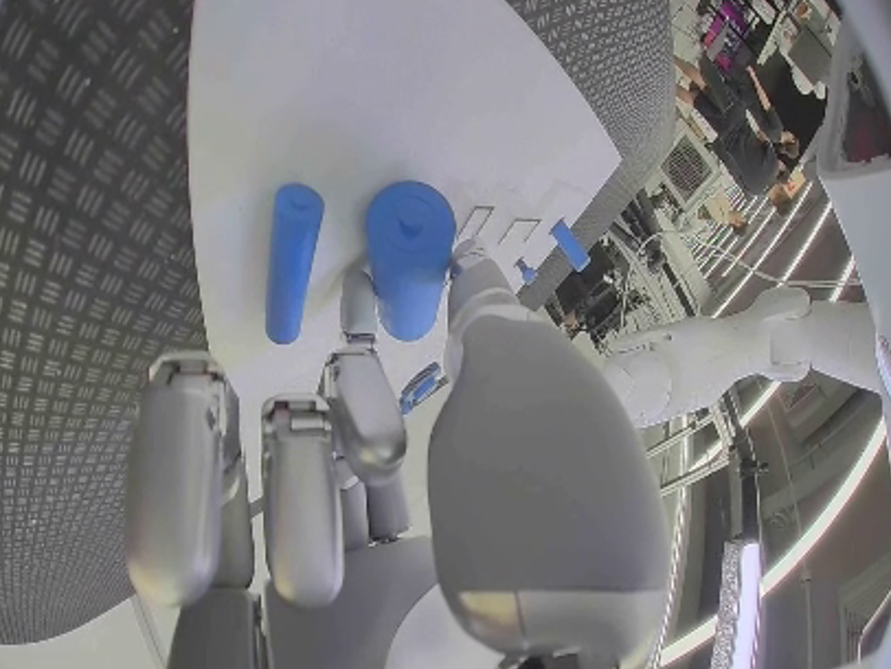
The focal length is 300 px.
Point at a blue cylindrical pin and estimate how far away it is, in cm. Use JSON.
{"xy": [295, 211], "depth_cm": 7.1}
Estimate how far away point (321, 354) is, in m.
0.164
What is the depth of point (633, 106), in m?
0.180
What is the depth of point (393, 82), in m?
0.071
